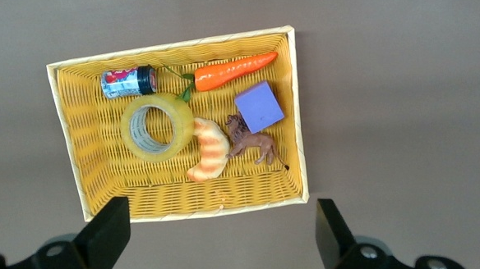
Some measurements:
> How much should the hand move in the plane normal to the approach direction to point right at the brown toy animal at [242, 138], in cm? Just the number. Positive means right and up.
0.6, -6.4
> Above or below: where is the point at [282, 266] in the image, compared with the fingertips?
Below
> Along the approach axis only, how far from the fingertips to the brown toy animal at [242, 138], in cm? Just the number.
37.1
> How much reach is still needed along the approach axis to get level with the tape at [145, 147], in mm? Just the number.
357
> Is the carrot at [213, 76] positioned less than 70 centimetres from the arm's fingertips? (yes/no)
Yes
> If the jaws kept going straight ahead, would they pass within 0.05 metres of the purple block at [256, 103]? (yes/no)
Yes
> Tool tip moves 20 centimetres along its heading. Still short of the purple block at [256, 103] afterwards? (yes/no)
Yes
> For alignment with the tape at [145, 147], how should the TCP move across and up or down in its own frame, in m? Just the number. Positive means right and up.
-0.154, -0.076
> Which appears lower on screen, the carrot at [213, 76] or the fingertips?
The fingertips
